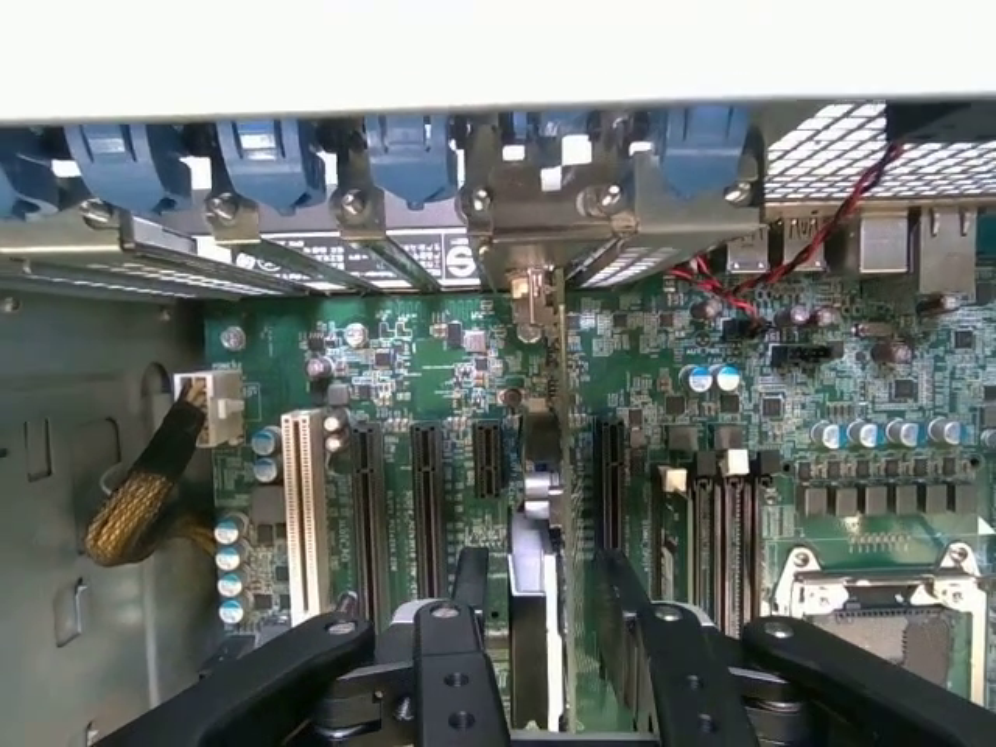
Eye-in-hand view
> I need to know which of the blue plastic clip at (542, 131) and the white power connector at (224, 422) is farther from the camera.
The white power connector
